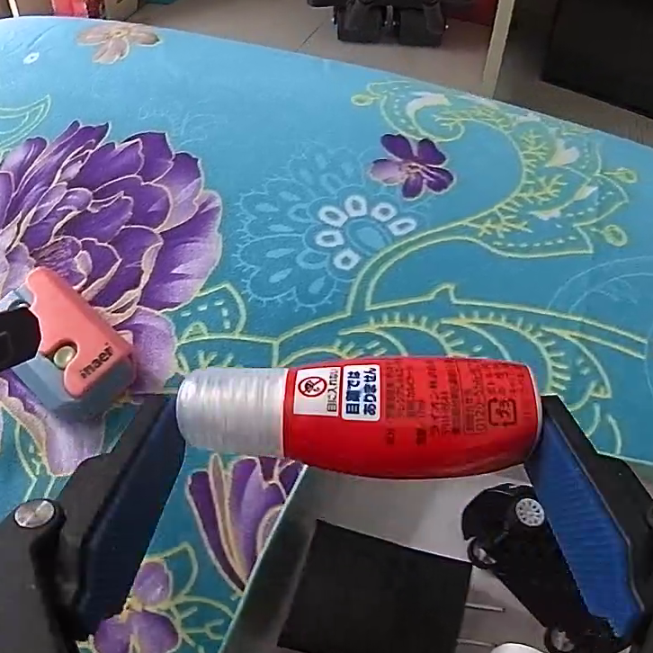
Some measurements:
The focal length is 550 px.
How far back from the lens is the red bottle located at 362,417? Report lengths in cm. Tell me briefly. Looking through the camera, the red bottle located at 362,417 is about 10.4 cm away.
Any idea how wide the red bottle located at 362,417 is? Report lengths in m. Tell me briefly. To grasp the red bottle located at 362,417, the gripper must open about 0.023 m.
